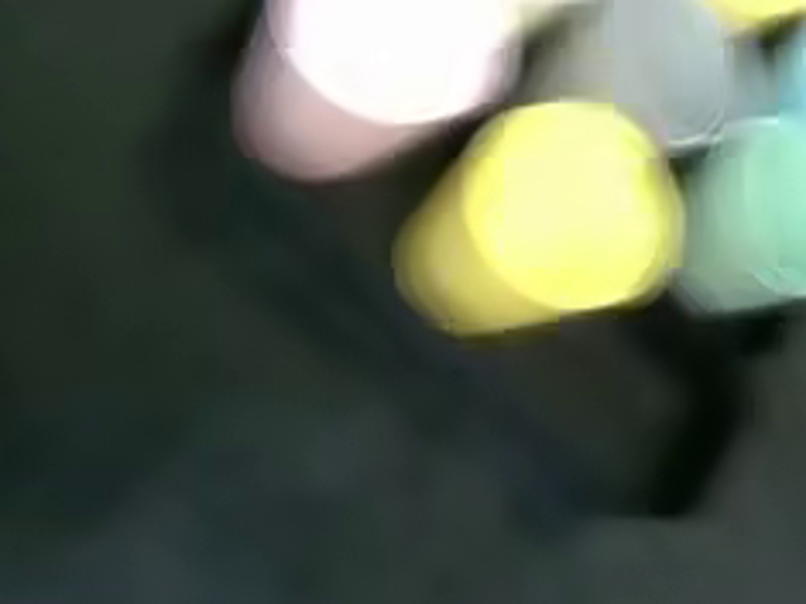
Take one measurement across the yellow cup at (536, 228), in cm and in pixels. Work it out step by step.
Real size ≈ 7.5 cm
Endpoints: (509, 110), (557, 317)
Size in pixels = √((557 − 509)² + (317 − 110)²) = 212 px
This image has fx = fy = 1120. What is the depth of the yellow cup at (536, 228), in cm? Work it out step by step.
Distance = focal length × real size / size in pixels = 1120 × 7.5 / 212 = 39.6 cm
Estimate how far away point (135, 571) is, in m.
0.361
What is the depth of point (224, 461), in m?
0.385
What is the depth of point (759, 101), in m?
0.464
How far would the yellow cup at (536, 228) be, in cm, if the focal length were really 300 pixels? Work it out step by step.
Distance = focal length × real size / size in pixels = 300 × 7.5 / 212 = 10.6 cm
